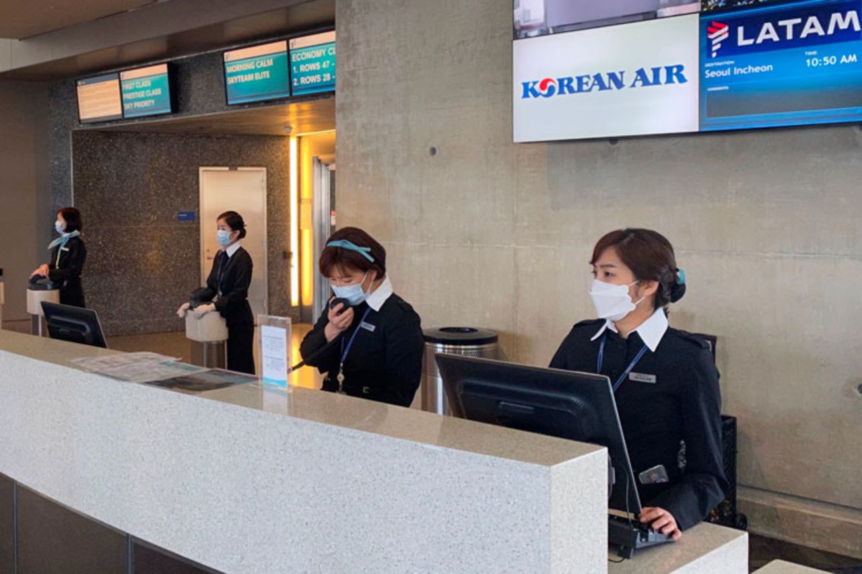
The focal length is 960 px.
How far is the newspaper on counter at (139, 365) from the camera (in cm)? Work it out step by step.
Edge pixels: (82, 369), (207, 369)
True span ≈ 31.1 cm
Apparent span = 207 - 82 = 125 px
Depth = focal length · true span / apparent span = 960 · 31.1 / 125 = 238.8 cm
